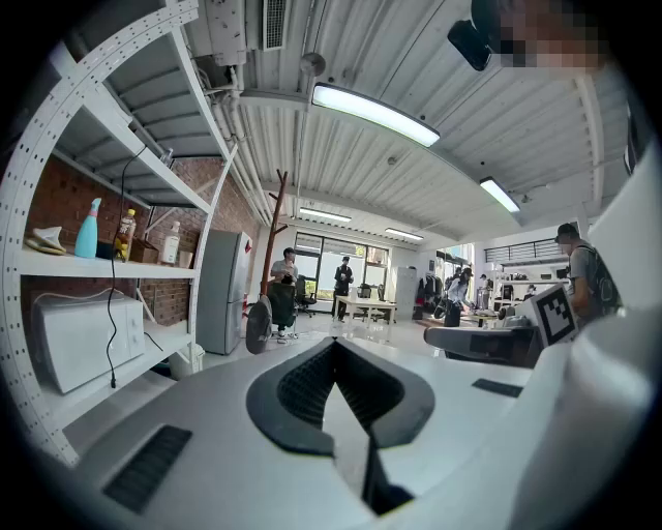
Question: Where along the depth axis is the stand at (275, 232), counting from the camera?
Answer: 2.7 feet

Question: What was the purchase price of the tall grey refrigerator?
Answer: The photo does not show its price.

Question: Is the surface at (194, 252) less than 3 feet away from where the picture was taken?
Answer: no

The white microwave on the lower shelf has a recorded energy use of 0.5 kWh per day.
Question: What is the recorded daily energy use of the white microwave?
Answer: 0.5 kWh per day.

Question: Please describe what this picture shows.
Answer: The picture shows a wide-angle view of a bright indoor workspace with a corrugated ceiling, a white shelving unit against a brick wall, several people in the background, and a black and white gripper in the foreground.

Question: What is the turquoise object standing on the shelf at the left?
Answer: It is a spray bottle.

